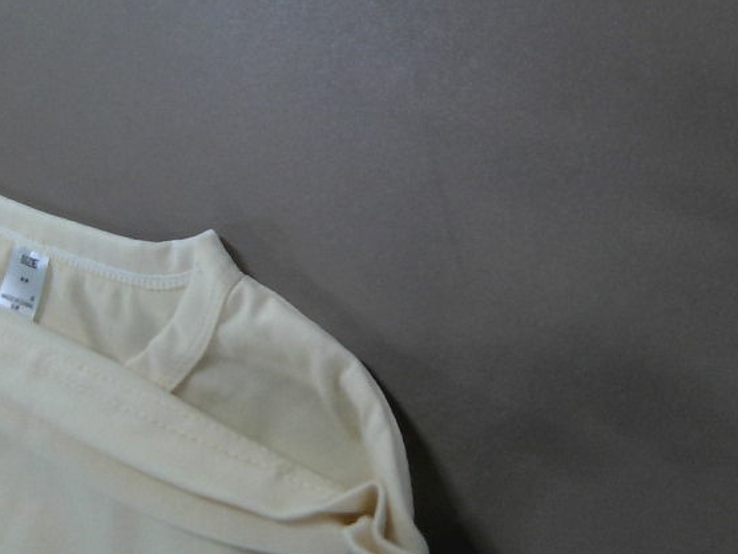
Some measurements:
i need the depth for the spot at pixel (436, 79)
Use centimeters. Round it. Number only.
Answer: 18
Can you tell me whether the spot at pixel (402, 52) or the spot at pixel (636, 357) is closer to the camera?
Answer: spot at pixel (636, 357)
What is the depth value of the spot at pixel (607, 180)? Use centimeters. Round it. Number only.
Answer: 16
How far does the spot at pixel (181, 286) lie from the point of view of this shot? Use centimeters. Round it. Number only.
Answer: 20
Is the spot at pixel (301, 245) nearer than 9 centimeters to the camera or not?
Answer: No
